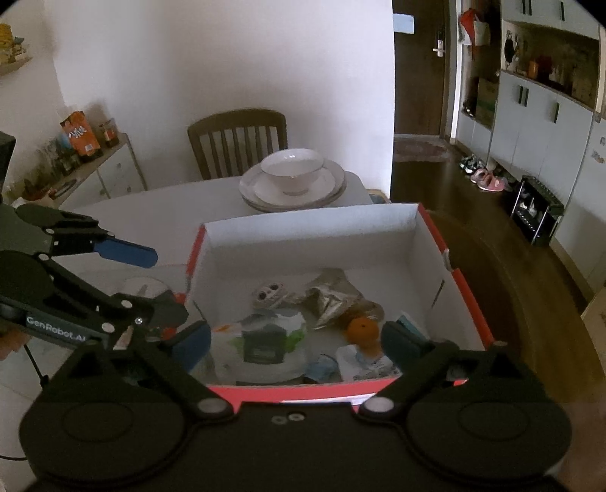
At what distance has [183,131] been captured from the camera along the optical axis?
1.187m

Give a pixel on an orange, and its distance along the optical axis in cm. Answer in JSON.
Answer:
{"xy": [363, 329], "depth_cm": 30.2}

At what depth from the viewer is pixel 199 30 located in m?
0.845

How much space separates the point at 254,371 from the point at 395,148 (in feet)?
8.991

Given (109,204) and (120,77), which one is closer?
(109,204)

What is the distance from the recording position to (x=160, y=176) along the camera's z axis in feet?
4.441

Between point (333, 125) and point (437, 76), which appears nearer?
point (333, 125)

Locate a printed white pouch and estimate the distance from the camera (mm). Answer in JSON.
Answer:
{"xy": [360, 363], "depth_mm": 285}

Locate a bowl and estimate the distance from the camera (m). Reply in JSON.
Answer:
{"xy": [292, 176], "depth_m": 0.458}

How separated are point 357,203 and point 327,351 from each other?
0.320 m

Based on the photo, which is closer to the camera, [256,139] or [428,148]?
[256,139]

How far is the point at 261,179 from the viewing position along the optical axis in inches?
21.83

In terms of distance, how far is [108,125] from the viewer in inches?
41.30

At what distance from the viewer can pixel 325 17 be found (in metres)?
0.832

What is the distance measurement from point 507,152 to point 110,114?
2.766 meters

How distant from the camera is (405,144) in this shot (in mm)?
2586

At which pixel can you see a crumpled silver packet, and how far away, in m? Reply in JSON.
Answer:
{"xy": [328, 299], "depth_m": 0.321}

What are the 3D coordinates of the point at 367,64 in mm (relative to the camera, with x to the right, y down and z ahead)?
(302, -835, 980)

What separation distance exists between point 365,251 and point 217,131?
104.8 cm

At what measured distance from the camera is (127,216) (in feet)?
2.005

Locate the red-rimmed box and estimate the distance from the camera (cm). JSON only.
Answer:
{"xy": [311, 231], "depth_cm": 36.0}

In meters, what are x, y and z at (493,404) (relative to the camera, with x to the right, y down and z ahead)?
(0.046, 0.034, 0.047)
